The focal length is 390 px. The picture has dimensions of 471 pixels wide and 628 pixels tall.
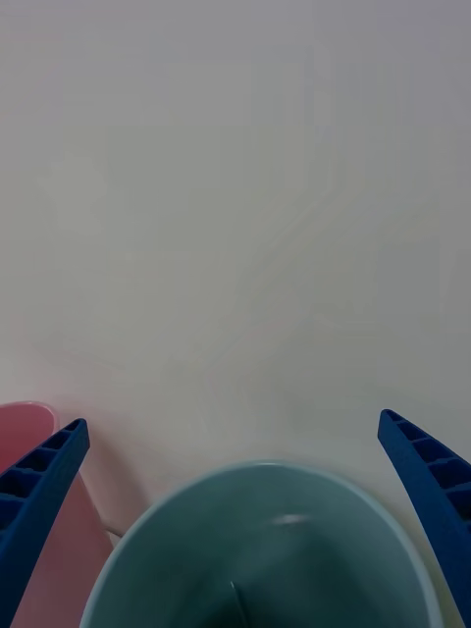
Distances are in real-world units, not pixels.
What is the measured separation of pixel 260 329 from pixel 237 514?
13.5 cm

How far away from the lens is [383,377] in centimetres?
20.1

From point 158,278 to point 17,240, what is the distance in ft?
0.48

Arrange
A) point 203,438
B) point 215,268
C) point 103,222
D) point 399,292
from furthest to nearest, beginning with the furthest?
point 203,438
point 103,222
point 215,268
point 399,292

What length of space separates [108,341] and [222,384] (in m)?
0.11

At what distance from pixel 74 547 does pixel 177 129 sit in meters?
0.35

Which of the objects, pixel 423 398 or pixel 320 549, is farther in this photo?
pixel 320 549

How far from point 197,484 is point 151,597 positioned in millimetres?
71

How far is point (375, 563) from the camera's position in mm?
218

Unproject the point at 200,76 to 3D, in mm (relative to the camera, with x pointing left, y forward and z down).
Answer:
(15, 187, -118)

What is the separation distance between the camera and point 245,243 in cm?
20.8

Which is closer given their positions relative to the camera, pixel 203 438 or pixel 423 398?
pixel 423 398

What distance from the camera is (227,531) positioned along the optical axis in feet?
0.87

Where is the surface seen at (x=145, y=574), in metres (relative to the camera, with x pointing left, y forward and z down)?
(0.052, 0.233, 0.157)

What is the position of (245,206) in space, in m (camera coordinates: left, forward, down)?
(-0.007, 0.201, -0.057)

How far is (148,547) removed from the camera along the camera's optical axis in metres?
0.24

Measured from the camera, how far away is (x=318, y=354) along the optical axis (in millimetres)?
214

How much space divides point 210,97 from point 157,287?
11.7 cm

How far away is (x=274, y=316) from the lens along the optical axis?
0.22 m

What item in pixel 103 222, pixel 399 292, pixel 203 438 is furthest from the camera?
pixel 203 438

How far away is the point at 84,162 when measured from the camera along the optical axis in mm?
238

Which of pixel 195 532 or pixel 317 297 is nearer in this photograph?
pixel 317 297

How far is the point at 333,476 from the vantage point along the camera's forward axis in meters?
0.23
